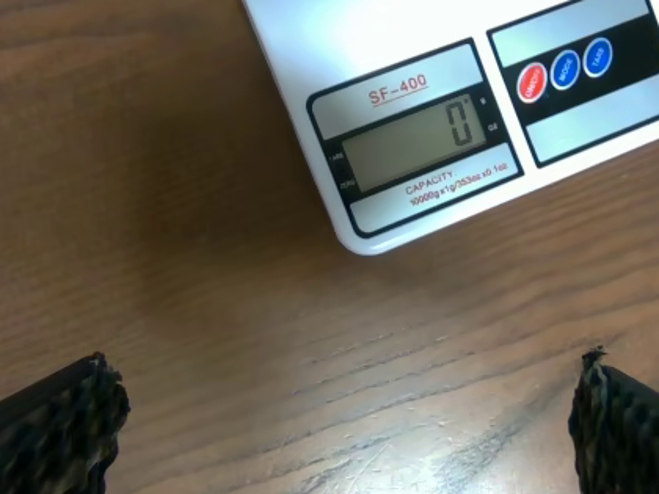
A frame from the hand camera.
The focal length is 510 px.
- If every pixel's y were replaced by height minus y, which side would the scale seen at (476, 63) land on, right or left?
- right
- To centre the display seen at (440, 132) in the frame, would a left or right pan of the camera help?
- right
